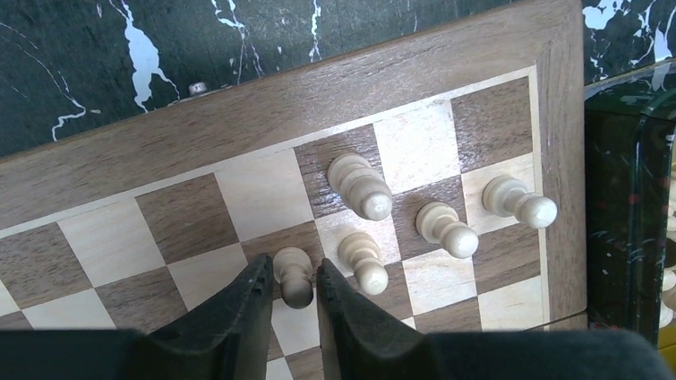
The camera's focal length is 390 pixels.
Prompt: my fingertips and the board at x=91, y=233, less than 10cm apart? True or false?
Response: true

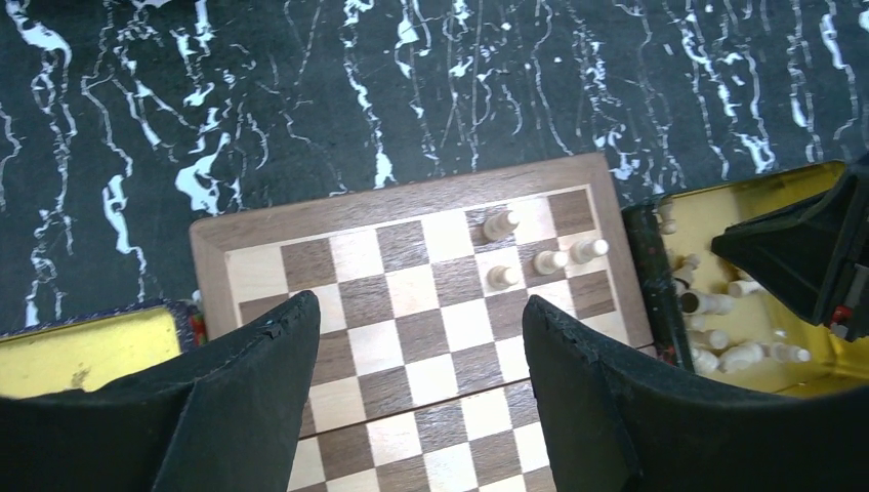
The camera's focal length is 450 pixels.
Prompt: my fingertips and the pawn at x=550, y=260, less than 35cm apart? True or false?
Response: true

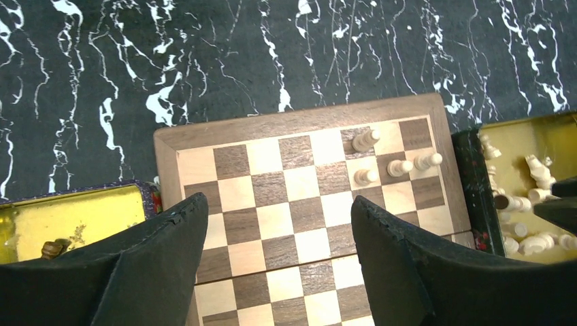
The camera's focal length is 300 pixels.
Prompt: my fingertips and the pawn at x=399, y=166, less than 40cm apart? True or false?
Response: true

